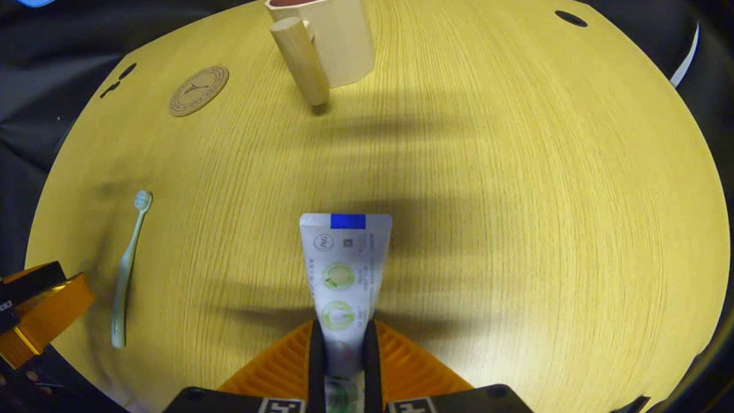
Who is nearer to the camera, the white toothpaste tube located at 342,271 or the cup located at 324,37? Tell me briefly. The white toothpaste tube is closest.
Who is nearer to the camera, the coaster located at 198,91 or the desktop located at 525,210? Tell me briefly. The desktop is closest.
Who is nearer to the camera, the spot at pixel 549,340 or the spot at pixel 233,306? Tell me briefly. The spot at pixel 549,340 is closest.
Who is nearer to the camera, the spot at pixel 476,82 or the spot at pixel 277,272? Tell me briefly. The spot at pixel 277,272 is closest.
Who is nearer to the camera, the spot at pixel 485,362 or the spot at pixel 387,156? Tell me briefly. The spot at pixel 485,362 is closest.
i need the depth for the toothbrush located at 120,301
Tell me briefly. 177 millimetres.
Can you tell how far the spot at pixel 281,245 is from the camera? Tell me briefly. Its depth is about 185 millimetres.
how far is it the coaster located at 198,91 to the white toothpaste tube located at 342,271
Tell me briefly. About 314 millimetres apart.
